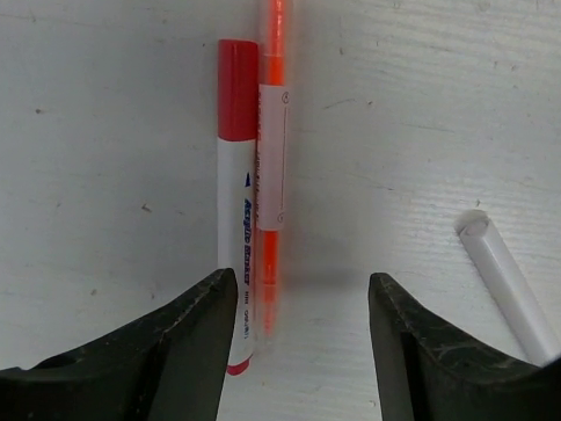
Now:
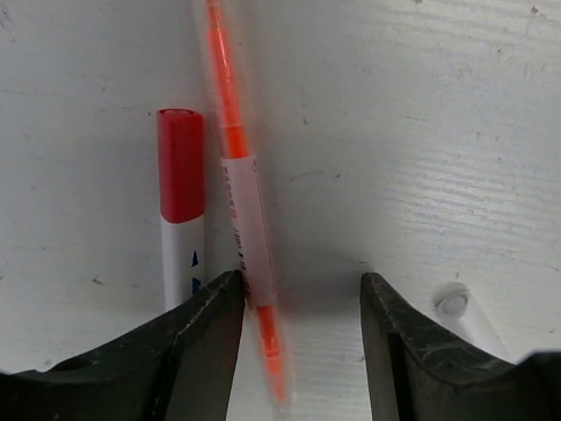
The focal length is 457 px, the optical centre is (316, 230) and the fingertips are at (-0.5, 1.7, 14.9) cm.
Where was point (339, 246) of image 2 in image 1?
[367, 172]
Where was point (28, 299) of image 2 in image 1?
[81, 227]
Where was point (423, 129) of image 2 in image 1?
[446, 59]
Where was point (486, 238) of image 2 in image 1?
[504, 166]
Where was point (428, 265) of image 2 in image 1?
[451, 191]
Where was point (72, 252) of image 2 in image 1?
[126, 178]
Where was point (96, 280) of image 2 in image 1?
[145, 207]
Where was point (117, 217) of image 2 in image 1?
[171, 143]
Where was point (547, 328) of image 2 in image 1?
out of view
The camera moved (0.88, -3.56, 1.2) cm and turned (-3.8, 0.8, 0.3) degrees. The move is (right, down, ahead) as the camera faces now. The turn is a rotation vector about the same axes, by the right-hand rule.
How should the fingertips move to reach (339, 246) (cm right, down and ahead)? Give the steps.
Match in image 1: (367, 172)
Lens distortion: small
Corrected for the turn = (367, 172) rotated by (3.8, -0.8, -0.3) degrees = (361, 141)
Shift in y = 141 - 246 = -105 px
Pixels from centre = 141 - 230 = -89 px
Depth = (focal length * move down - pixels from centre * move ahead) / shift = (457 * (-3.56) - (-89) * 1.2) / (-105) = (-1626.92 - (-106.8)) / (-105) = -1520.12 / (-105) = 14.5 cm
Right of the camera = (x - centre x) * depth / focal length = (339 - 316) * 14.5 / 457 = 0.7 cm
Down from the camera = (y - centre y) * depth / focal length = (246 - 230) * 14.5 / 457 = 0.5 cm
From the fingertips = (right, down, depth) - fingertips = (0.7, 0.5, 14.5) - (-0.5, 1.7, 14.9) = (1.2, -1.2, -0.4) cm
If I closed now, would that point be between the fingertips? maybe
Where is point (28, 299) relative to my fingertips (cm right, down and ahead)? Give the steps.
Match in image 1: (81, 227)
Lens distortion: small
Corrected for the turn = (81, 227) rotated by (3.8, -0.8, -0.3) degrees = (72, 198)
Shift in y = 198 - 299 = -101 px
Pixels from centre = 198 - 230 = -32 px
Depth = (focal length * move down - pixels from centre * move ahead) / shift = (457 * (-3.56) - (-32) * 1.2) / (-101) = (-1626.92 - (-38.4)) / (-101) = -1588.52 / (-101) = 15.7 cm
Right of the camera: about -10.1 cm
Down from the camera: about 2.4 cm
From the fingertips = (right, down, depth) - fingertips = (-10.1, 2.4, 15.7) - (-0.5, 1.7, 14.9) = (-9.6, 0.7, 0.8) cm
If I closed now, would that point be between the fingertips? no
